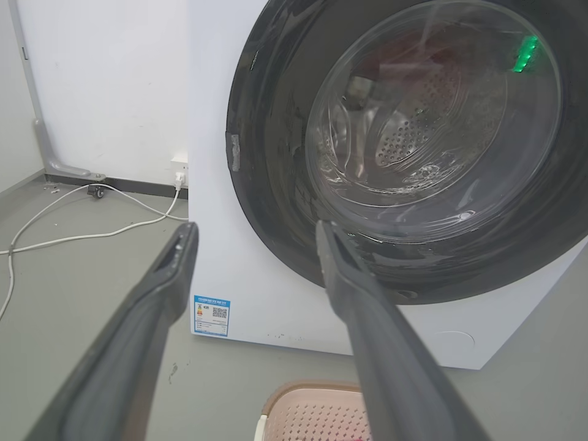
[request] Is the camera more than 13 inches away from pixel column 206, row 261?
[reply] yes
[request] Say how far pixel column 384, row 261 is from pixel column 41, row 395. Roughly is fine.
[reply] 25 inches
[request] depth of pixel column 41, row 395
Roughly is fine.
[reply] 19 inches
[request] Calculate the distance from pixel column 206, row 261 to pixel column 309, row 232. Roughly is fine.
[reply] 7 inches
